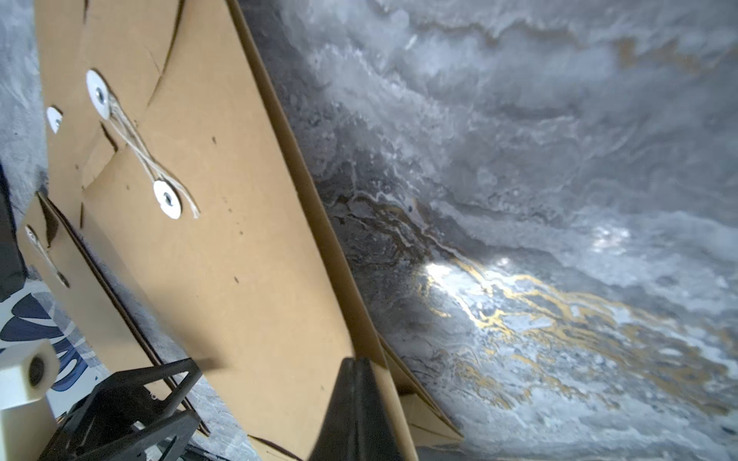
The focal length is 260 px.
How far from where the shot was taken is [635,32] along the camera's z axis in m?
0.064

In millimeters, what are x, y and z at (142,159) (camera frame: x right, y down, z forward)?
(-137, -39, 164)

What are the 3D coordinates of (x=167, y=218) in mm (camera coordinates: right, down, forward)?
(-132, -5, 178)

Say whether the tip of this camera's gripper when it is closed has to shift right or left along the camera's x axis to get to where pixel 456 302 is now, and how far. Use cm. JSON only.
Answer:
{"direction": "right", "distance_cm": 4.3}

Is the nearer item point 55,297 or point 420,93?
point 420,93

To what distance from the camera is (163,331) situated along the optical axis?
27.9 centimetres

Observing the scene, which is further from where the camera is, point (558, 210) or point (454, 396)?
point (454, 396)

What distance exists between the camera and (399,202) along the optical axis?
0.108 meters

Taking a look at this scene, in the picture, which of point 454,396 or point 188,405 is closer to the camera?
point 454,396

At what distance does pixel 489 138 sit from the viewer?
0.280ft

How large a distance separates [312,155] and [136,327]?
13.73 inches

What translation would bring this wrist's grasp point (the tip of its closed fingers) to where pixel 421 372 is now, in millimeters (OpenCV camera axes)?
(33, 22, 42)

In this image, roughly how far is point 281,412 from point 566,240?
23.0cm

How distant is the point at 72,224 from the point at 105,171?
0.153 metres

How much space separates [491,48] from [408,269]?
8.1cm

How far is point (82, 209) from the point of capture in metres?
0.252

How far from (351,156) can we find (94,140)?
8.02 inches

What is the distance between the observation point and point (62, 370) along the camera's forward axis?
557 millimetres

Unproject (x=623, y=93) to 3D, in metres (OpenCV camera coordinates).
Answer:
(0.071, -0.033, 0.069)

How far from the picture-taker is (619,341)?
0.091 meters

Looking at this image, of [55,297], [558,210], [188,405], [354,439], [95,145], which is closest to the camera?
[354,439]

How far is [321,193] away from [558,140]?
0.298 ft

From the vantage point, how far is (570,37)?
6.9 cm

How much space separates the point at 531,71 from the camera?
2.95 inches

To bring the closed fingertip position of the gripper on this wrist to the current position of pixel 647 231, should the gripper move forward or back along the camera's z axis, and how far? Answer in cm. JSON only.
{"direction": "back", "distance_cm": 1.8}

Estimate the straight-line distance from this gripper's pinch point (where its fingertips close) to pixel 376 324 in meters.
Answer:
0.045

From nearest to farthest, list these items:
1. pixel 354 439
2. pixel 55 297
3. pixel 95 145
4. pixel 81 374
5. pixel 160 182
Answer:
pixel 354 439
pixel 160 182
pixel 95 145
pixel 55 297
pixel 81 374
